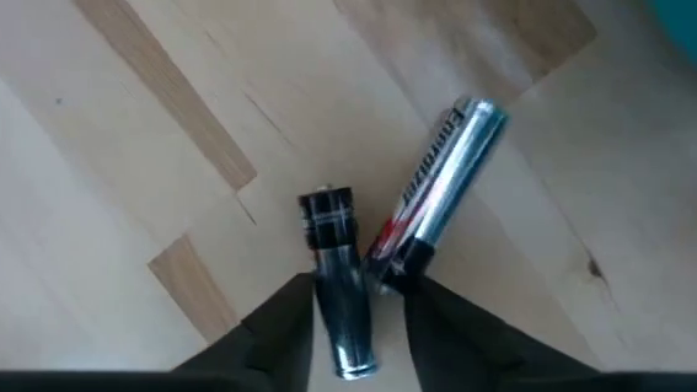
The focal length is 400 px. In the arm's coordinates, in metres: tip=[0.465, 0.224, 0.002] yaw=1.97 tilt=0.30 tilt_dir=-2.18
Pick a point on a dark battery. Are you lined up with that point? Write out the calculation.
Dark battery: pixel (336, 277)
Spot straight below the gripper: (357, 292)
Error right in the image ≈ -0.005 m
Error up in the image ≈ 0.005 m
Image right, in the arm's axes = (cos(yaw), sin(yaw)) = (cos(1.97), sin(1.97)) = (-0.389, 0.921)
Image up, in the arm's axes = (-sin(yaw), cos(yaw)) = (-0.921, -0.389)
Move = error right × image right + error up × image up = -0.005 × (-0.389, 0.921) + 0.005 × (-0.921, -0.389) = (-0.003, -0.007) m
New position = tip + move = (0.465, 0.224) + (-0.003, -0.007) = (0.462, 0.217) m
Length of the move = √((-0.003)² + (-0.007)²) = 0.008 m
Lined up (within 0.02 m)? 0.008 < 0.02, so yes
